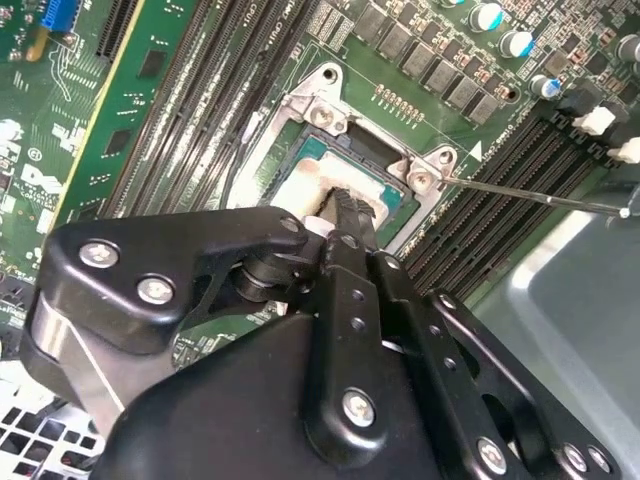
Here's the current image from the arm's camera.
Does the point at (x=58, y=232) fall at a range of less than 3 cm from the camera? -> no
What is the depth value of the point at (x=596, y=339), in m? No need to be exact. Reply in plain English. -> Along the camera's viewing axis, the point at (x=596, y=339) is 0.14 m out.
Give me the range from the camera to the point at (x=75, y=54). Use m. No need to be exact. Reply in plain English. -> The camera is separated from the point at (x=75, y=54) by 0.14 m.
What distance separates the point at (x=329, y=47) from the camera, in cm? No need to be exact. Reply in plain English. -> The distance between the lens and the point at (x=329, y=47) is 14 cm.
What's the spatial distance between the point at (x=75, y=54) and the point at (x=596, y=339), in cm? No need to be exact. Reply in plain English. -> The point at (x=596, y=339) lies at a distance from the point at (x=75, y=54) of about 21 cm.
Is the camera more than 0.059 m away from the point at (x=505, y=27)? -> yes
